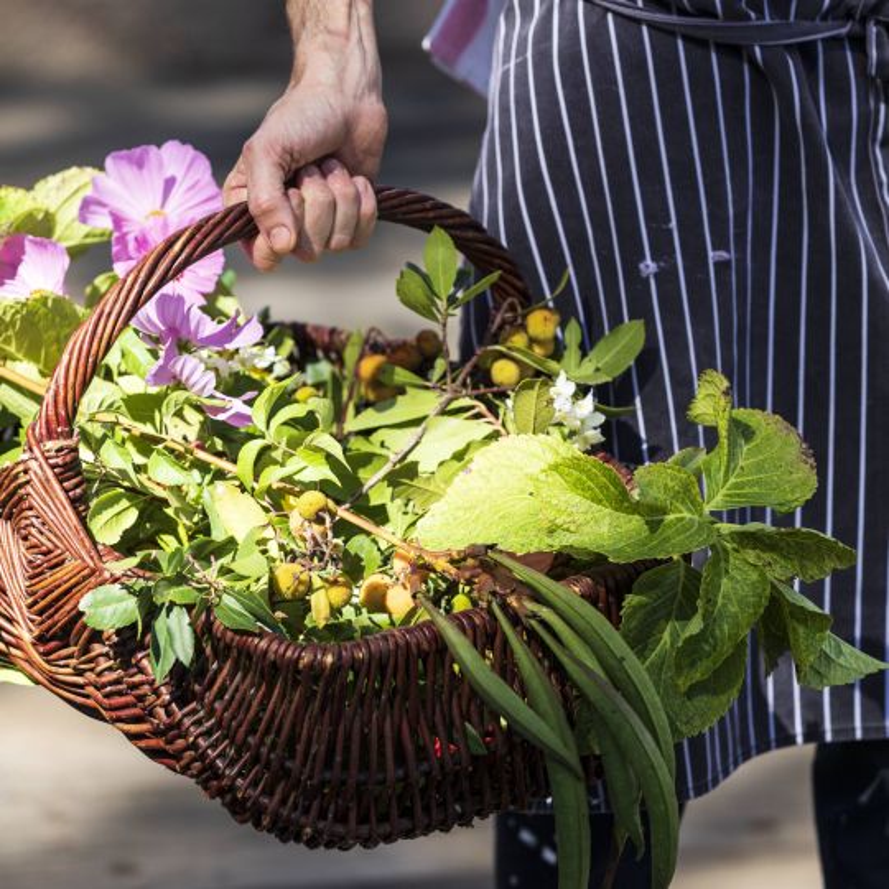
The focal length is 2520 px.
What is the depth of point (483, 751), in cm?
159.0
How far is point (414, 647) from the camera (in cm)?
155.8
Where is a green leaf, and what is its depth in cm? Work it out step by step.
Position in the image: (662, 639)
Edges: (647, 572), (708, 726)
Apparent span = √((708 - 647)² + (726 - 572)²) = 166 px
Physical span ≈ 10.5 cm
Distance from the camera = focal length · physical span / apparent span = 2520 · 10.5 / 166 = 159.4 cm
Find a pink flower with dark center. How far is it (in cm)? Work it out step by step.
Position in the image: (155, 208)
Edges: (122, 152), (206, 293)
Apparent span = √((206 - 122)² + (293 - 152)²) = 164 px
Physical span ≈ 12.0 cm
Distance from the camera = focal length · physical span / apparent span = 2520 · 12.0 / 164 = 184.4 cm
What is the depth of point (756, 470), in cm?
161.9
